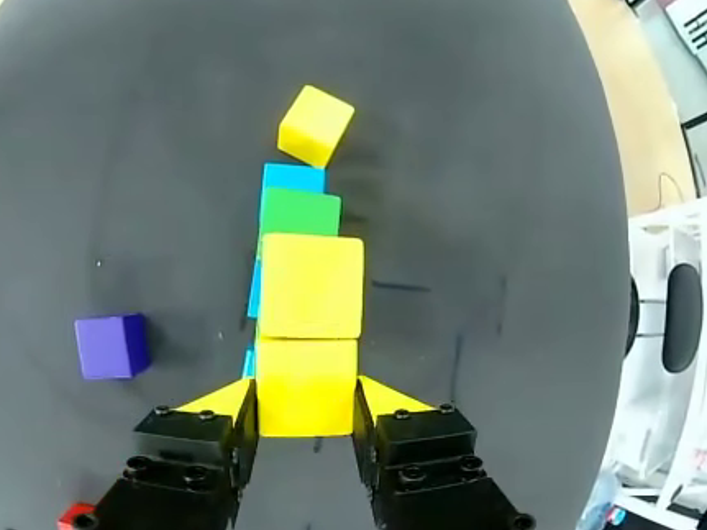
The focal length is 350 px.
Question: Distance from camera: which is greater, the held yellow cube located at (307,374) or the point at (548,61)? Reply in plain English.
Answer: Of the held yellow cube located at (307,374) and the point at (548,61), the camera is farther from the point at (548,61).

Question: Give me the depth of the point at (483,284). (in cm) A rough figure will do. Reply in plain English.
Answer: The z-distance from the camera to the point at (483,284) is 21 centimetres.

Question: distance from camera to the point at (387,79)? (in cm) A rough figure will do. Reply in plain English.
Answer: From where the picture was taken, the point at (387,79) is about 21 centimetres away.

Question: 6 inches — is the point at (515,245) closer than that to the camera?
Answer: no

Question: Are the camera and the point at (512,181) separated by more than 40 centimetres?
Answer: no

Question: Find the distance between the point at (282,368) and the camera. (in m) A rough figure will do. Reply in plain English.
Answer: The camera is separated from the point at (282,368) by 0.10 metres.

